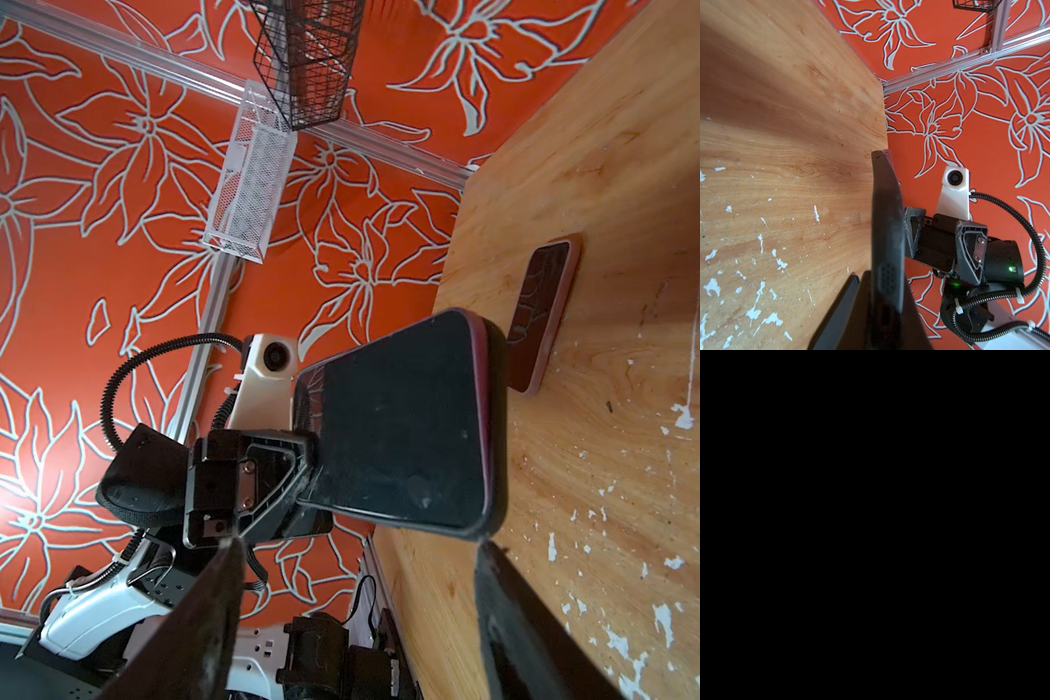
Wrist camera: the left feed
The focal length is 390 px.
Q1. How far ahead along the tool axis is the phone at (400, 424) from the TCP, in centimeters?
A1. Still 6.2 cm.

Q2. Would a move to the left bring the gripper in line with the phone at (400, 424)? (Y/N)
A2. N

